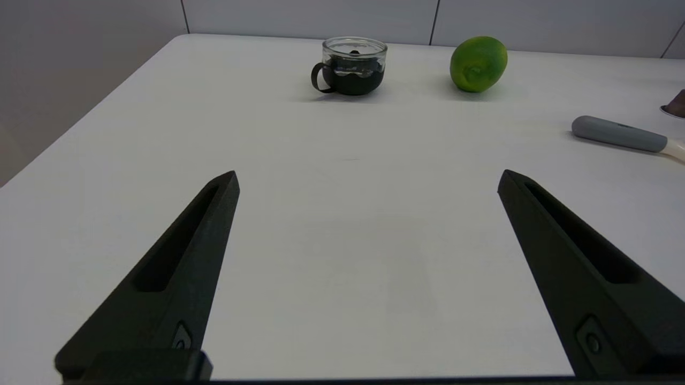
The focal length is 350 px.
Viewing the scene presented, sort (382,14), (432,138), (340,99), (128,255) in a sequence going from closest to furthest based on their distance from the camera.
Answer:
(128,255) → (432,138) → (340,99) → (382,14)

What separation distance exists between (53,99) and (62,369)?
2.749 ft

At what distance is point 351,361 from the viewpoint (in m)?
0.186

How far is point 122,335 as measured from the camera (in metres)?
0.063

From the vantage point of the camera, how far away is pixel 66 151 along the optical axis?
1.045ft

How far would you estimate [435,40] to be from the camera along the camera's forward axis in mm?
626

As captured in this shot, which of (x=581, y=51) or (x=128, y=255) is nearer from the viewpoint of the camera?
(x=128, y=255)

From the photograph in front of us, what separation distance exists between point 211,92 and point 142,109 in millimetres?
81

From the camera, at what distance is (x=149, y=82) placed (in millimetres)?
446

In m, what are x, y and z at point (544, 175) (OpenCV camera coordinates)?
(0.186, -0.020, 0.324)

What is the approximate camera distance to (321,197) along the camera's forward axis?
0.286m

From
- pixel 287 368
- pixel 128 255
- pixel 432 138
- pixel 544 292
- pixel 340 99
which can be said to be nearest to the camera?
pixel 544 292

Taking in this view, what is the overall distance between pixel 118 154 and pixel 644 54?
868mm

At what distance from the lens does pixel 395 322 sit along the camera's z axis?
0.205 metres

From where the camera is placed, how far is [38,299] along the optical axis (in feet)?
0.672

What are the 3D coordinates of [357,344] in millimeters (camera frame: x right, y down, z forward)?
(6, 83, 194)

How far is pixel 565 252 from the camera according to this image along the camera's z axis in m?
0.084

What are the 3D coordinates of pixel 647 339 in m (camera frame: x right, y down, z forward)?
(0.054, 0.025, 0.061)

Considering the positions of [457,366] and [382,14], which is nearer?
[457,366]

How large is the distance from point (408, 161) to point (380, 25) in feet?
1.268

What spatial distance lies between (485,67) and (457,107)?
2.41 inches

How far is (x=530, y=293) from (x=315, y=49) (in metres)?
0.500

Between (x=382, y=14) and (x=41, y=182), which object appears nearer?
(x=41, y=182)
